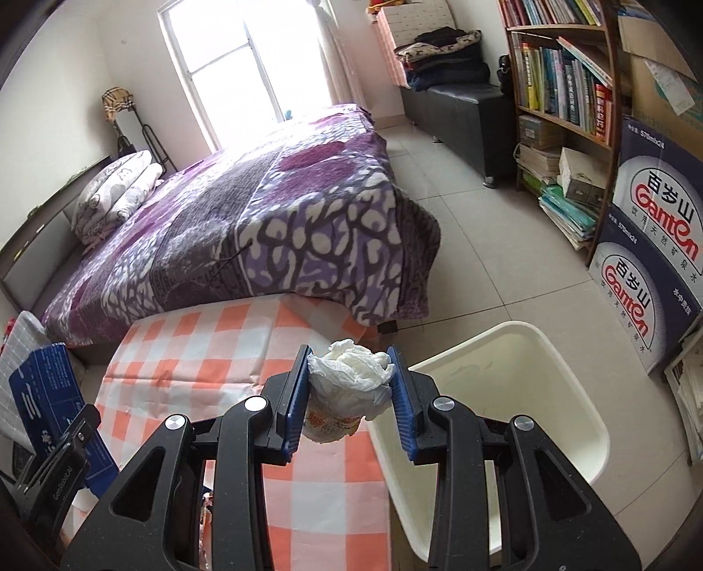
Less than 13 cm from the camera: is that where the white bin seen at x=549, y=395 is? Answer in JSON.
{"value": false}
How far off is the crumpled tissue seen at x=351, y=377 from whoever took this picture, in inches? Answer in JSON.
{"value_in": 3.8}
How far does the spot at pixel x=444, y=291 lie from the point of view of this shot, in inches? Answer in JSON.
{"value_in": 26.8}
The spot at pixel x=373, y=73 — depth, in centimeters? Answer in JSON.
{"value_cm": 169.9}
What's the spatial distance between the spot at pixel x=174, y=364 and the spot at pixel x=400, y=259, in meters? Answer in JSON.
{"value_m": 0.414}
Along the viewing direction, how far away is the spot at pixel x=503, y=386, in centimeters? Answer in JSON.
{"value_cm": 34.9}
